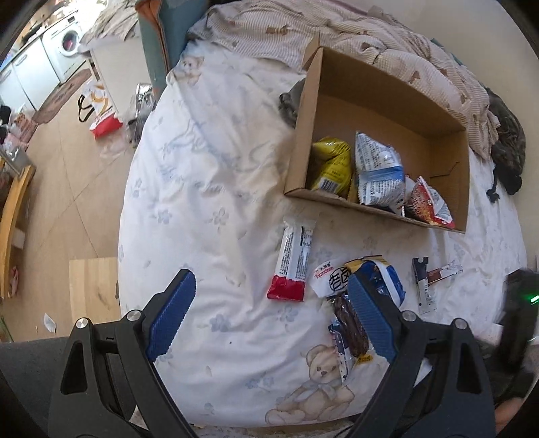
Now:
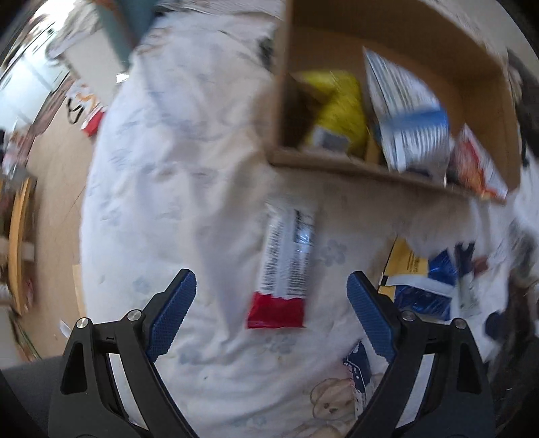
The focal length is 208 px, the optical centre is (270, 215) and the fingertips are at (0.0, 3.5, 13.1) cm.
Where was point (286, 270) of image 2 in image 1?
[295, 262]
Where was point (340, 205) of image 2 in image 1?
[329, 225]
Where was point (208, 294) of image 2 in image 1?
[240, 277]
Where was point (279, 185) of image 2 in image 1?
[291, 209]
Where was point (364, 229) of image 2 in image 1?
[344, 243]
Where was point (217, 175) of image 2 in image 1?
[251, 197]
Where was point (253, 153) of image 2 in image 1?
[276, 187]
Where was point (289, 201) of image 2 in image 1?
[297, 220]
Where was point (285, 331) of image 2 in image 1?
[291, 304]
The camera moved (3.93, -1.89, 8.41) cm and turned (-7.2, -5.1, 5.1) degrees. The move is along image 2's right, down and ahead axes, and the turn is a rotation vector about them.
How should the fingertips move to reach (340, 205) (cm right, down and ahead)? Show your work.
Same point in image 1: (329, 225)
Lens distortion: too large to triangulate
Depth by eye ~ 17.0 cm
Right of the camera ~ 5.9 cm
Down from the camera ~ -0.9 cm
Offset = (right, down, depth) - fingertips = (5.9, -0.9, 17.0) - (0.0, 3.5, 13.1) = (5.9, -4.4, 3.9) cm
Is that point where the fingertips would close? no
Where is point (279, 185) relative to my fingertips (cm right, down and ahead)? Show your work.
Same point in image 1: (291, 209)
Lens distortion: small
Corrected for the turn = (291, 209) rotated by (7.2, 5.1, -5.1) degrees = (308, 180)
Disparity in x = 308 - 279 = 29 px
Pixels from centre = 308 - 270 = 38 px
Depth = (focal length * move right - pixels from centre * move ahead) / disparity = (208 * 3.93 - 38 * 8.41) / 29 = (817.44 - 319.58) / 29 = 497.86 / 29 = 17.2 cm
Right of the camera = (x - centre x) * depth / focal length = (279 - 270) * 17.2 / 208 = 0.7 cm
Down from the camera = (y - centre y) * depth / focal length = (185 - 215) * 17.2 / 208 = -2.5 cm
Offset = (right, down, depth) - fingertips = (0.7, -2.5, 17.2) - (0.0, 3.5, 13.1) = (0.7, -6.0, 4.1) cm
Is that point where the fingertips would close? no
